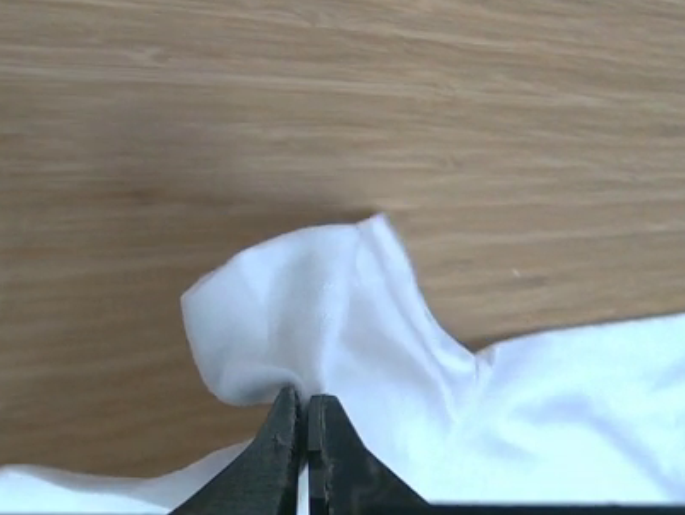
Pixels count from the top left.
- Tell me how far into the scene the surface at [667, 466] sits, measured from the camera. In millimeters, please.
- The depth is 397 millimeters.
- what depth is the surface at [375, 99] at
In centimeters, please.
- About 26.9 centimeters from the camera.
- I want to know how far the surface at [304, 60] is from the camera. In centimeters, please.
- It's 25.2 centimeters away.
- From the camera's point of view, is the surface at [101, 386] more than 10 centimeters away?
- yes
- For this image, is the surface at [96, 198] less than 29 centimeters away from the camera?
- yes
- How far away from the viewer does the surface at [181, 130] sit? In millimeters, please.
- Looks like 232 millimeters.
